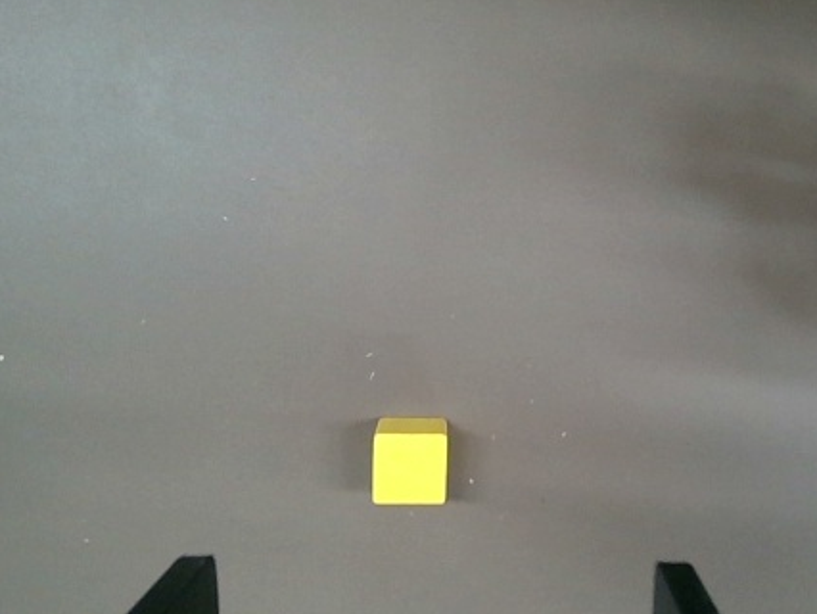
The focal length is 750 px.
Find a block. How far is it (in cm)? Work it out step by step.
Position in the image: (407, 446)
Edges: (410, 419), (410, 503)
Size in the image = 503 - 419 = 84 px
Actual size ≈ 5.8 cm
Depth = focal length * actual size / size in the image = 750 * 5.8 / 84 = 51.8 cm
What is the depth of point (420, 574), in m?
0.560
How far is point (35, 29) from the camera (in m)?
0.513
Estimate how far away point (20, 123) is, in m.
0.518
